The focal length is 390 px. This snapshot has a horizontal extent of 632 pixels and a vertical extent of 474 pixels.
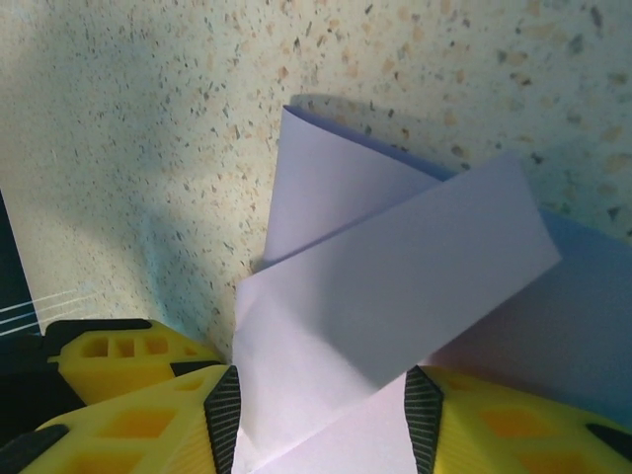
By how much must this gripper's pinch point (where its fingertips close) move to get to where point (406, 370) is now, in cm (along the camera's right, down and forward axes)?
(2.0, -0.3, 0.1)

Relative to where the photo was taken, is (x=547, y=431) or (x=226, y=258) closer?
(x=547, y=431)

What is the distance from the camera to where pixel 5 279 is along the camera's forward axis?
1.938 feet

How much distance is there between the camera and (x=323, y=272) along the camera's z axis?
108 mm

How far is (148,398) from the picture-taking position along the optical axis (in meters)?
0.072

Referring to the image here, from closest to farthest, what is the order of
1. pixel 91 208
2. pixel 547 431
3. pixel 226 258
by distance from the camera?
pixel 547 431
pixel 226 258
pixel 91 208

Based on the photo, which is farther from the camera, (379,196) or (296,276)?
(296,276)

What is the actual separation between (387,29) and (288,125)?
38 mm

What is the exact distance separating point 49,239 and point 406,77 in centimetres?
41.7

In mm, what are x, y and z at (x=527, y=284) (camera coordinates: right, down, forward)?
(40, 8, 73)

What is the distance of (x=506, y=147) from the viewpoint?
7.1 cm

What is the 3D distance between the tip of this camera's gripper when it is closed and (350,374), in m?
0.015

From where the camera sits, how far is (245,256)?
0.141 m

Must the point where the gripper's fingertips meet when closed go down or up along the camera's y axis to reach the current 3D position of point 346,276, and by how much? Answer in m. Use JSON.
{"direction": "up", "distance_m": 0.025}

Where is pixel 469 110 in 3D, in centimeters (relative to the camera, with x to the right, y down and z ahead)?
(2.9, -2.5, 7.4)

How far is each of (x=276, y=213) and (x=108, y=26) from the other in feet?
0.439

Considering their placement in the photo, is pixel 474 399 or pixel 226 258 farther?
pixel 226 258

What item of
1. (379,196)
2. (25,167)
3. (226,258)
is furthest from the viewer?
(25,167)

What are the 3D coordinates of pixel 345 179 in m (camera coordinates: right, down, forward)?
(0.007, -0.016, 0.100)

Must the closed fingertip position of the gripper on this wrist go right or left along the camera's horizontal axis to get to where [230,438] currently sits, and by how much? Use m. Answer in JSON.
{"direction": "left", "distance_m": 0.021}

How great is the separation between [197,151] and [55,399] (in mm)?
109

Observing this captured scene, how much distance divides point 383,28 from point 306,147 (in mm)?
36

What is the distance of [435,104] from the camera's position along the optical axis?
7.9 centimetres

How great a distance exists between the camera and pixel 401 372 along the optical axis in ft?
0.310

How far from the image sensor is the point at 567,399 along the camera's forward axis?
0.074 meters

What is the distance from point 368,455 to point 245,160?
102 millimetres

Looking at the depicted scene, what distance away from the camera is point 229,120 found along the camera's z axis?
0.128 metres
